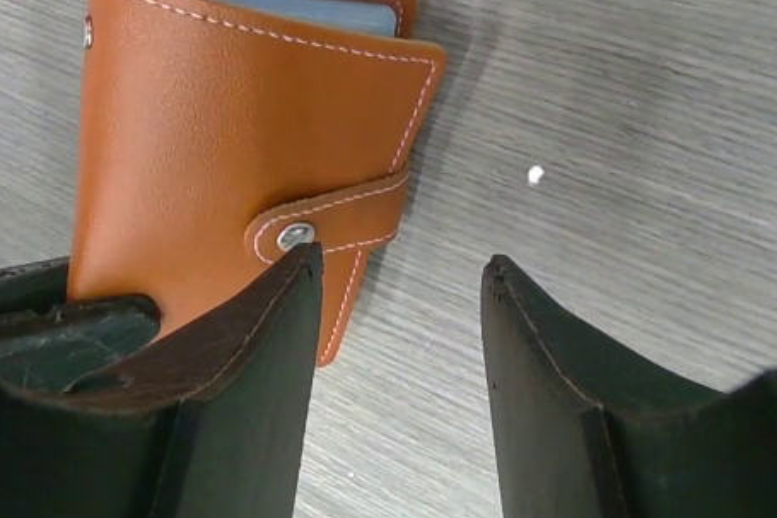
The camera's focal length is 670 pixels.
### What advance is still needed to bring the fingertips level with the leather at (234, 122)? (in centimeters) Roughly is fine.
Approx. 2 cm.

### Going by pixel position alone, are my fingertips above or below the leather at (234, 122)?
Below.

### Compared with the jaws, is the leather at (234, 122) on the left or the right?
Left.

